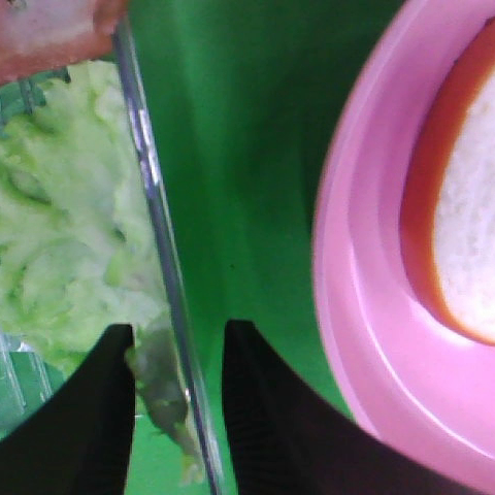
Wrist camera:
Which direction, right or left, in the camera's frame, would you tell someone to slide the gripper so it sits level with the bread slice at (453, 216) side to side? right
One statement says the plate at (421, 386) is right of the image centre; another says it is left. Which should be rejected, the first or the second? the second
